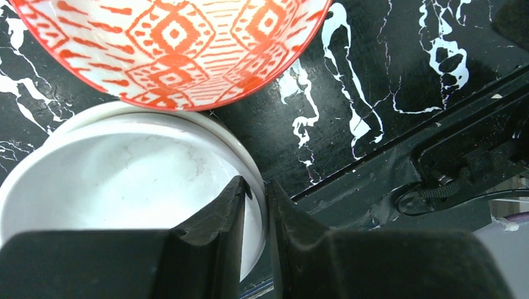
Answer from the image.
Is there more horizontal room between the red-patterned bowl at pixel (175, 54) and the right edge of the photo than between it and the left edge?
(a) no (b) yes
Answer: (b)
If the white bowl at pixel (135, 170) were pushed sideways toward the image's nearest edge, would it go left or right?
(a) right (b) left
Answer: (b)
